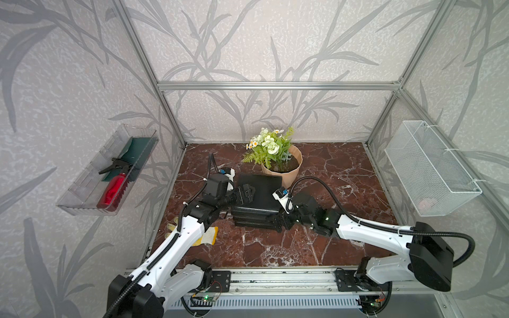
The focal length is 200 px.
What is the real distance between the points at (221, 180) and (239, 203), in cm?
14.0
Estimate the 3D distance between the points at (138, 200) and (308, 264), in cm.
77.6
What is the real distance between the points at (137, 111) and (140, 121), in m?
0.046
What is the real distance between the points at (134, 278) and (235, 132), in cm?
91.5
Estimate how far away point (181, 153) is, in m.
1.238
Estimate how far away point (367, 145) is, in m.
1.257
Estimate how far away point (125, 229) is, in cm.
78.1
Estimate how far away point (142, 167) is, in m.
0.703
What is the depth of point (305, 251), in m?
0.824
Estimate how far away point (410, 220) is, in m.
0.933
